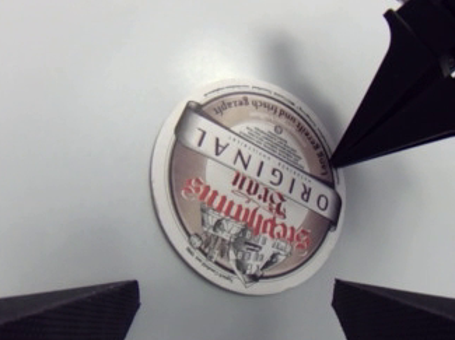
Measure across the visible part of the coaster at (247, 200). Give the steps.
Real span ≈ 10.0 cm
Opposite edges: (211, 85), (279, 291)
Apparent span = √((279 - 211)² + (291 - 85)²) = 217 px
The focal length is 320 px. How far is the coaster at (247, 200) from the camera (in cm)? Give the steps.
Depth = focal length · real span / apparent span = 320 · 10.0 / 217 = 14.7 cm
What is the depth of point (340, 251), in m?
0.161
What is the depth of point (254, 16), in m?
0.157
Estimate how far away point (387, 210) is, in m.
0.182
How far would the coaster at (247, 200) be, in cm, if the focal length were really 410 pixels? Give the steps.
Depth = focal length · real span / apparent span = 410 · 10.0 / 217 = 18.9 cm
